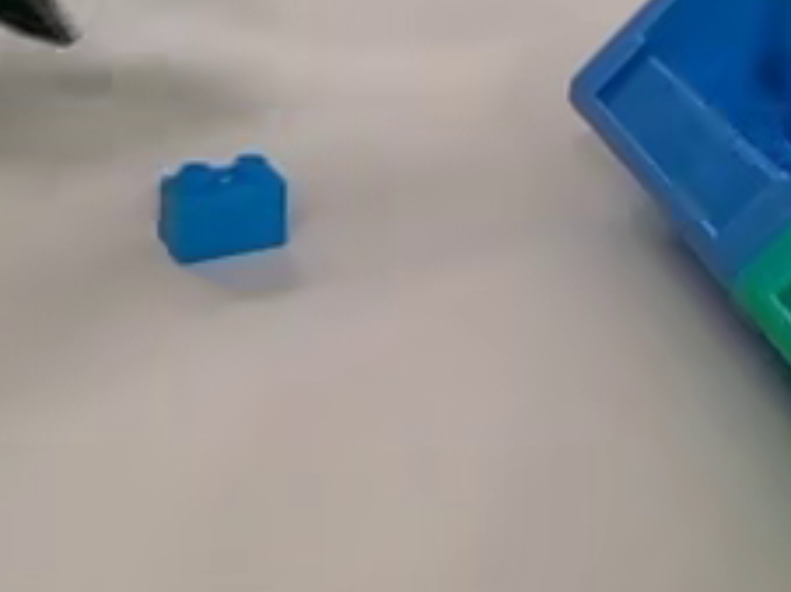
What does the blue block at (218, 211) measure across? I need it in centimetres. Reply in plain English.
To grasp the blue block at (218, 211), the gripper must open about 2.3 cm.

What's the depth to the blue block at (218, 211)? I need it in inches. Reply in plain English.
The camera is separated from the blue block at (218, 211) by 13.9 in.

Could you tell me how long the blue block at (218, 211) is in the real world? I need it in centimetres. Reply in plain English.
Based on the photo, the length of the blue block at (218, 211) is estimated at 3.3 cm.

